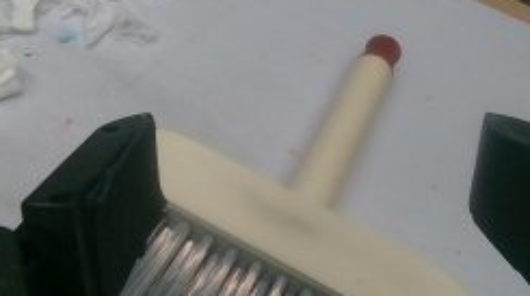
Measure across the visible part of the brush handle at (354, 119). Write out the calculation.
Physical size ≈ 2.1 cm
Edge pixels: (331, 108), (368, 127)
Apparent size = √((368 - 331)² + (127 - 108)²) = 42 px
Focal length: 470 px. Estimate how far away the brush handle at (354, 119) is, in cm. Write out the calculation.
Distance = focal length · physical size / apparent size = 470 · 2.1 / 42 = 23.5 cm
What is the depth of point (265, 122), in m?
0.24
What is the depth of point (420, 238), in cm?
21.1
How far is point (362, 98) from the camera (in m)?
0.26
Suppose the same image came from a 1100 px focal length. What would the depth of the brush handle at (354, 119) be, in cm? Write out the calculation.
Distance = focal length · physical size / apparent size = 1100 · 2.1 / 42 = 55.0 cm
